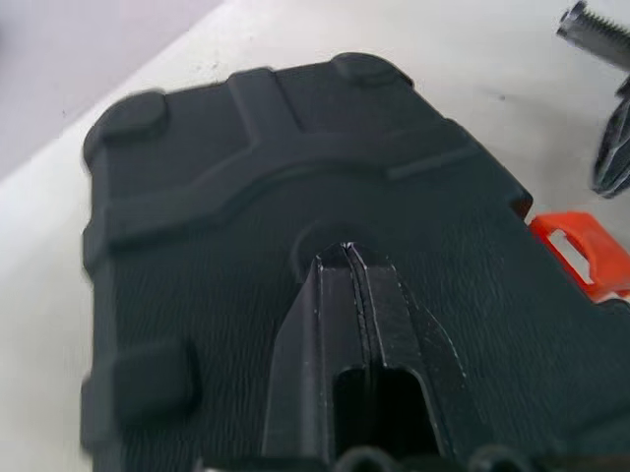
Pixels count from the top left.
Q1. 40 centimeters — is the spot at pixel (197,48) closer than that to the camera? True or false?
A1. true

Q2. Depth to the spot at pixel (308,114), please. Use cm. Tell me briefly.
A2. I'd say 15.6 centimeters.

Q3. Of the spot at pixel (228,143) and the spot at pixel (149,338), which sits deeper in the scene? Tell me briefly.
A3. the spot at pixel (228,143)

